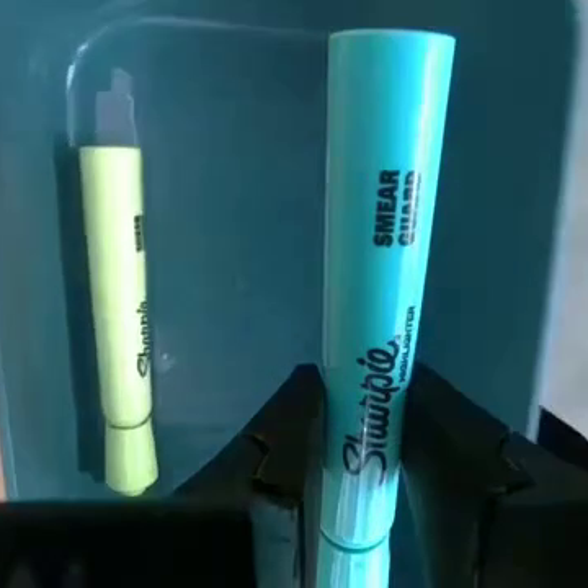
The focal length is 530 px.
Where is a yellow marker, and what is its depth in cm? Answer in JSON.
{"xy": [113, 193], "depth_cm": 16.5}
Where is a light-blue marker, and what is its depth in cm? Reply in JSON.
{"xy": [389, 64], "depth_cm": 7.3}
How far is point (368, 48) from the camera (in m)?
0.073
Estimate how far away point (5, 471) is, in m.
0.194
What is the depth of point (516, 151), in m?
0.141
